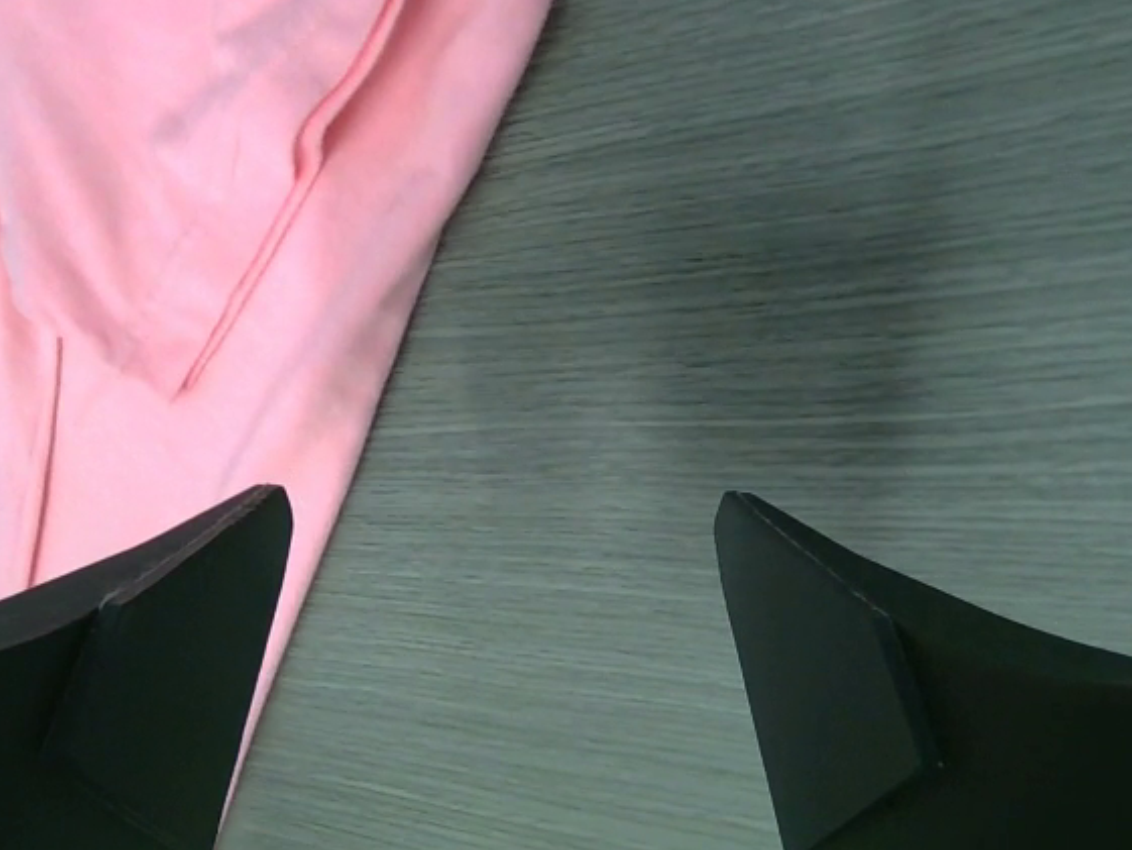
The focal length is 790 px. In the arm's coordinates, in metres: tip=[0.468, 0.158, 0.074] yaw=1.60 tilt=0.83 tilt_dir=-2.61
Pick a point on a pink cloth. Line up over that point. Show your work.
Pink cloth: at (210, 136)
Where the gripper would land: (601, 452)
Offset right in the picture ≈ -0.112 m
Offset up in the picture ≈ 0.081 m
Picture right, in the arm's axes = (cos(yaw), sin(yaw)) = (cos(1.60), sin(1.60)) = (-0.029, 1.000)
Picture up, in the arm's axes = (-sin(yaw), cos(yaw)) = (-1.000, -0.029)
Move = offset right * picture right + offset up * picture up = -0.112 * (-0.029, 1.000) + 0.081 * (-1.000, -0.029) = (-0.078, -0.114) m
Target = tip + move = (0.468, 0.158) + (-0.078, -0.114) = (0.390, 0.044) m
Length of the move = sqrt((-0.078)^2 + (-0.114)^2) = 0.138 m
Already lined up (within 0.02 m)? 0.138 >= 0.02, so no
